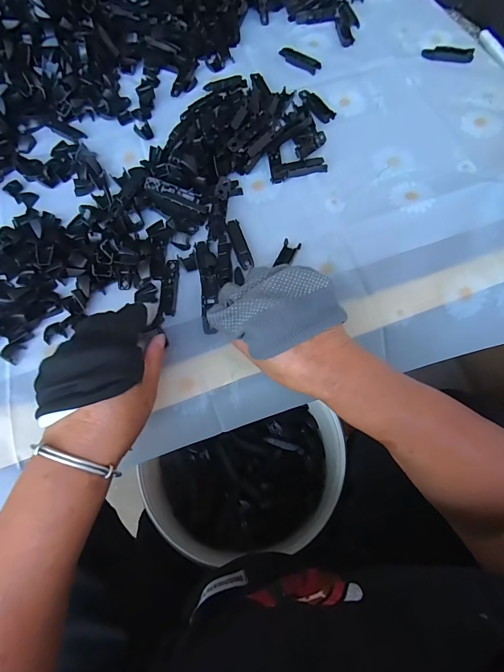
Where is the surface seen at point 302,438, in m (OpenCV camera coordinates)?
(0.082, 0.168, 0.597)

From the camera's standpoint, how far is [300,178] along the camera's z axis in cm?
42.9

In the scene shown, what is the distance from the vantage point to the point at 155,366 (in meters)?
0.308

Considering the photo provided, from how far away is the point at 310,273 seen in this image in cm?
31.2

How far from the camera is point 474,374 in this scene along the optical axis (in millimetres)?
822

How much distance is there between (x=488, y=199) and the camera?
1.290 ft

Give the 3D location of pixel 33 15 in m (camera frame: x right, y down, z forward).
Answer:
(-0.282, -0.414, 0.472)

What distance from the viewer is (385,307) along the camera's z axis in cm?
36.2

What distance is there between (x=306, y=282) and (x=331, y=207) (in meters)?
0.146

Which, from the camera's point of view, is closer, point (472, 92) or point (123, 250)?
point (123, 250)

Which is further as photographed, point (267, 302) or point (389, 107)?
point (389, 107)

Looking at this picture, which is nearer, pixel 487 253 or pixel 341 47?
pixel 487 253

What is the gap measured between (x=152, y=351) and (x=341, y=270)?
0.677 ft

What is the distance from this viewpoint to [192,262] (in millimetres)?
392

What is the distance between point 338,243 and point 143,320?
217 mm

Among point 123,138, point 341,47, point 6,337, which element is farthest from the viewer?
point 341,47

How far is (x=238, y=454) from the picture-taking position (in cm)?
57.9

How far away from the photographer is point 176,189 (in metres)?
0.407

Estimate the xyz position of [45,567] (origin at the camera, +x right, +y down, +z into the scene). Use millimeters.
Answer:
(-128, 144, 227)

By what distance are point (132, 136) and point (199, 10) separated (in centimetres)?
22.3

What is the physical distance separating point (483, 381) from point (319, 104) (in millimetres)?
674

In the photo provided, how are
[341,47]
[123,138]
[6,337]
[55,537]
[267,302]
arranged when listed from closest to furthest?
1. [55,537]
2. [267,302]
3. [6,337]
4. [123,138]
5. [341,47]

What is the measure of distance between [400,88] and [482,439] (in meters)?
0.447
